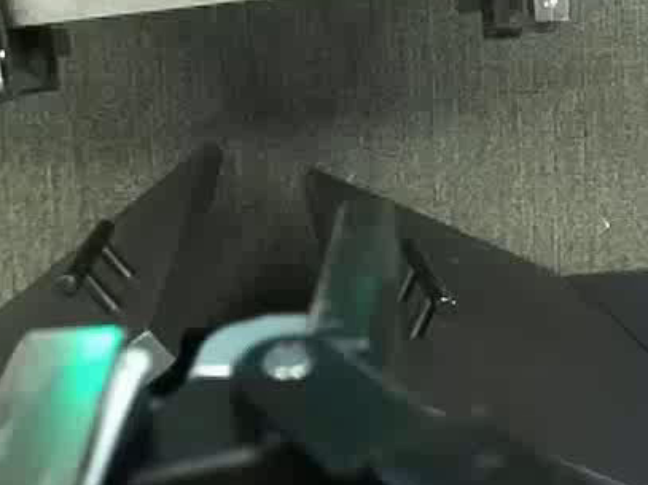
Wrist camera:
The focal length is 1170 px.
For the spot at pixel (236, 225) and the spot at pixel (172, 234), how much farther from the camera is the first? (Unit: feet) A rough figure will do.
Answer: 2
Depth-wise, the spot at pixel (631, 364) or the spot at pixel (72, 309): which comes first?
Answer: spot at pixel (72, 309)
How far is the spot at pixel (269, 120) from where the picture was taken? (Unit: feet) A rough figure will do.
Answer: 4
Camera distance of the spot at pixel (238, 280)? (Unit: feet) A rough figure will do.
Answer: 5
